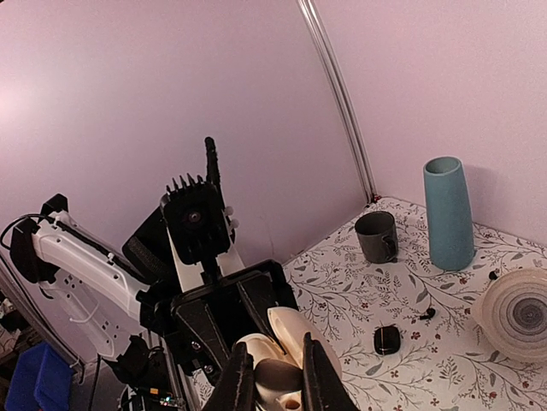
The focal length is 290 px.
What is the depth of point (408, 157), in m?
0.691
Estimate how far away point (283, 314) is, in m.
0.129
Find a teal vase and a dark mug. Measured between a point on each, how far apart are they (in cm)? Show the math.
Teal vase: at (447, 197), depth: about 43.4 cm
Dark mug: at (382, 235), depth: about 56.3 cm
Difference in the image plane: about 10.4 cm
Depth difference = 56.3 - 43.4 = 12.9 cm
Straight-line distance = sqrt(difference in the image plane^2 + depth difference^2) = sqrt(10.4^2 + 12.9^2) = 16.6 cm
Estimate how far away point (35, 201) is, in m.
0.508
